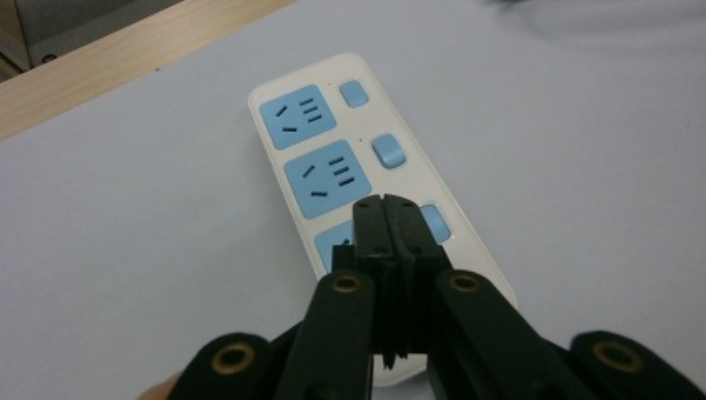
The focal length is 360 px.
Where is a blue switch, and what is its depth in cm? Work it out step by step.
Position in the image: (385, 145)
Endpoints: (381, 136), (396, 165)
Size in pixels = √((396 − 381)² + (165 − 136)²) = 33 px
Real size ≈ 1.7 cm
Depth = focal length × real size / size in pixels = 360 × 1.7 / 33 = 18.5 cm
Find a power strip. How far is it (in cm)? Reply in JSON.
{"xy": [347, 154], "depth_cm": 17.8}
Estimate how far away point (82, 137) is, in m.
0.240
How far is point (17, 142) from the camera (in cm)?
24.4
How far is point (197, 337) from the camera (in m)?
0.175
